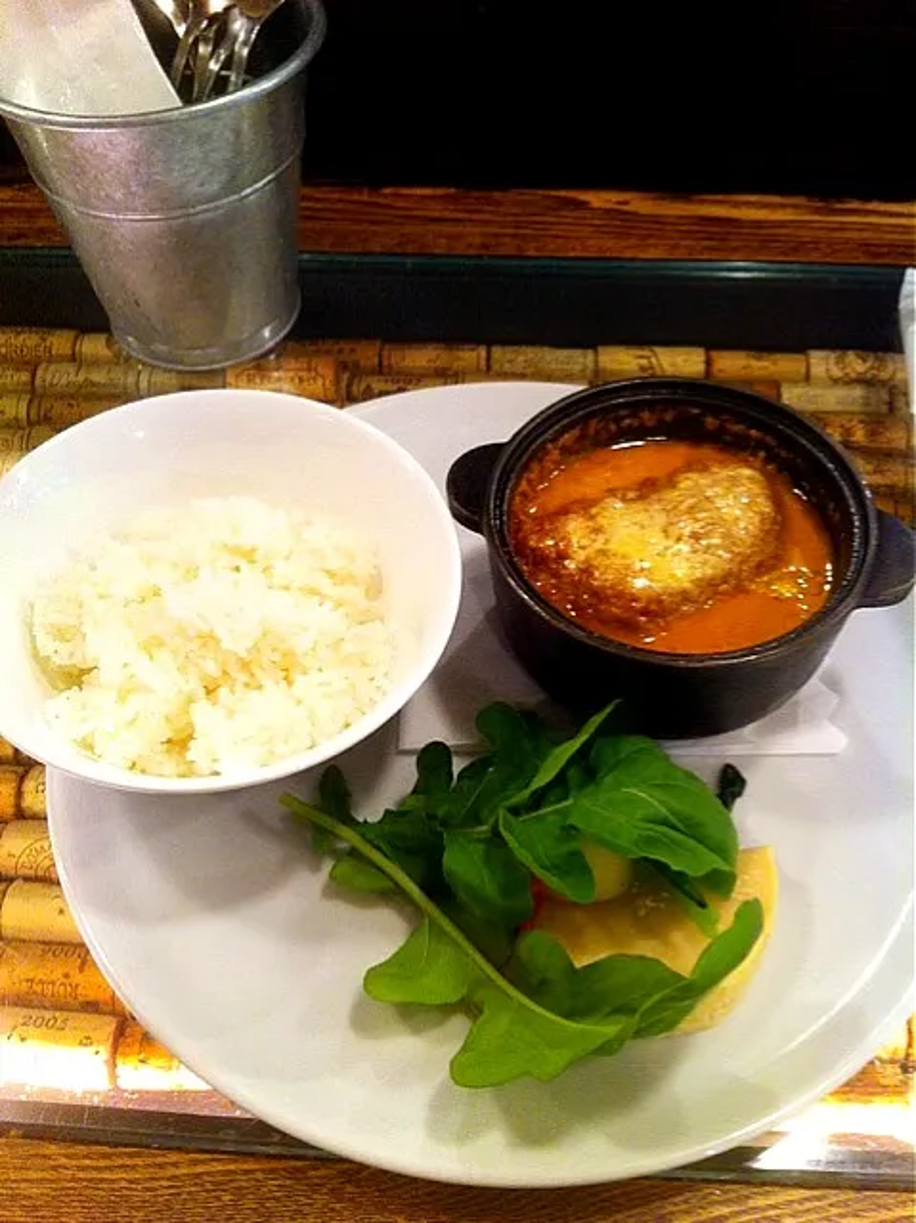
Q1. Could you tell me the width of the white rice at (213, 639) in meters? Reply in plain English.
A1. The white rice at (213, 639) is approximately 0.099 m in width.

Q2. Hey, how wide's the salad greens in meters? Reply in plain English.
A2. The salad greens measures 0.115 m across.

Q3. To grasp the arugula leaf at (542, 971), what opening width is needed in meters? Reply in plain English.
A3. The true width of the arugula leaf at (542, 971) is 0.039 m.

